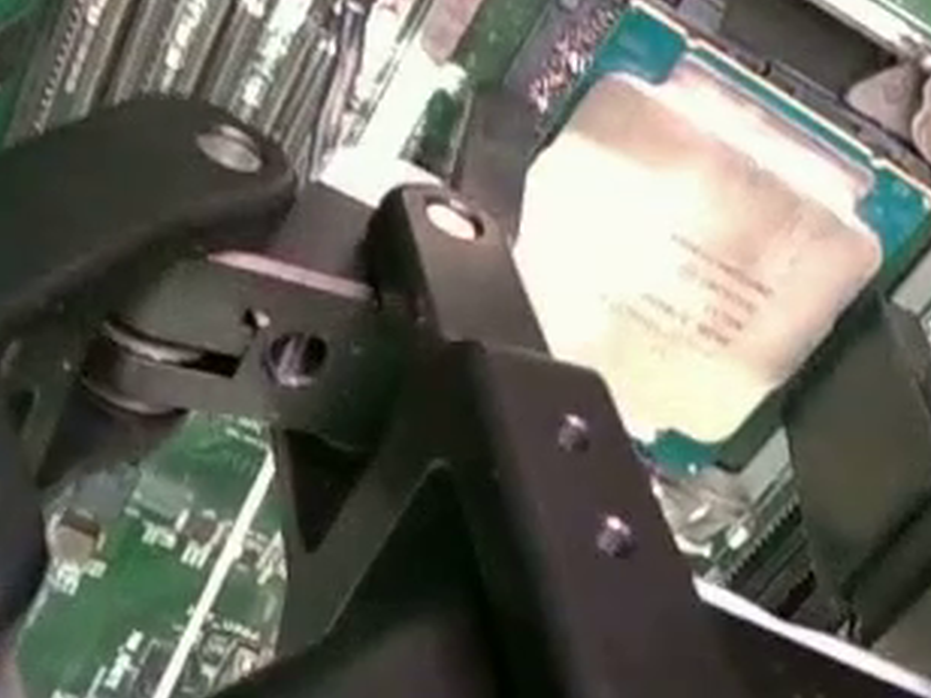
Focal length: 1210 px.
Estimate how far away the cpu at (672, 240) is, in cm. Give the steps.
Actual size ≈ 4.4 cm
Edge pixels: (542, 151), (821, 343)
Size in the image = √((821 − 542)² + (343 − 151)²) = 339 px
Depth = focal length × actual size ÷ size in the image = 1210 × 4.4 ÷ 339 = 15.7 cm
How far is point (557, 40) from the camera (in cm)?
14.2
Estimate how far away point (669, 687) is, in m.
0.07
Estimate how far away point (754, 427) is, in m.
0.17
